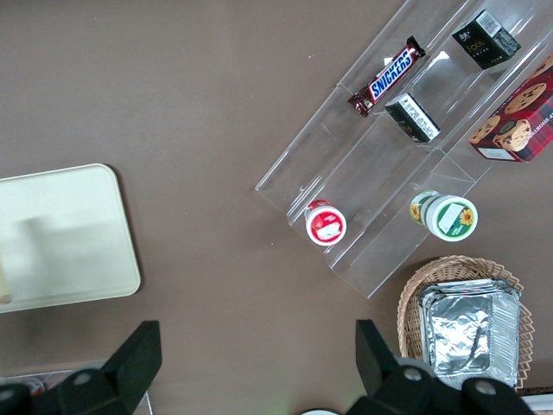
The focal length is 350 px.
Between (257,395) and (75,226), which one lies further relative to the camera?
(257,395)

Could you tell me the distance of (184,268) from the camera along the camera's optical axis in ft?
2.130

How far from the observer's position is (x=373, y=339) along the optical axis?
0.120 metres

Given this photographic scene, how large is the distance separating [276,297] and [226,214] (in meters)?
0.186

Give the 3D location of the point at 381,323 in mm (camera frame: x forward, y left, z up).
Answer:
(679, -197, -235)

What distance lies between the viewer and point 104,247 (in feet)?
2.108

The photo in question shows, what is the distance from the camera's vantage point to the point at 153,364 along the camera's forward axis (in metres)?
0.134

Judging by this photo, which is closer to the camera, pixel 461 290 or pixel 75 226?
pixel 461 290

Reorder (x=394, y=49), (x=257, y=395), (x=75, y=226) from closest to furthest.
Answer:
1. (x=394, y=49)
2. (x=75, y=226)
3. (x=257, y=395)

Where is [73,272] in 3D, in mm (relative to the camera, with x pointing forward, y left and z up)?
(656, 395, -129)

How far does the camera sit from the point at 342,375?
2.261 ft

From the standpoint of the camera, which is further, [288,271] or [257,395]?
[257,395]

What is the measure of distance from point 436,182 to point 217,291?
0.441 meters

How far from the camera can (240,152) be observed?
0.607 m

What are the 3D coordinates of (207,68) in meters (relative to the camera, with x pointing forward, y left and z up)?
(0.580, 0.125, 0.230)

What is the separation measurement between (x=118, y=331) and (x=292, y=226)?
405mm

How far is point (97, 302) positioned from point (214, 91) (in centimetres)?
46.2

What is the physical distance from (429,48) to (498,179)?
0.258 meters

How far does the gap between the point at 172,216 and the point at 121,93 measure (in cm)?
22.8

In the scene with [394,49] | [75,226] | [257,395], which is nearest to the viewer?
[394,49]

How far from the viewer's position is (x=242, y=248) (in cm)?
63.8

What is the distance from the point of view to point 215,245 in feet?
2.098

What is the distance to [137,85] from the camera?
58.8 centimetres
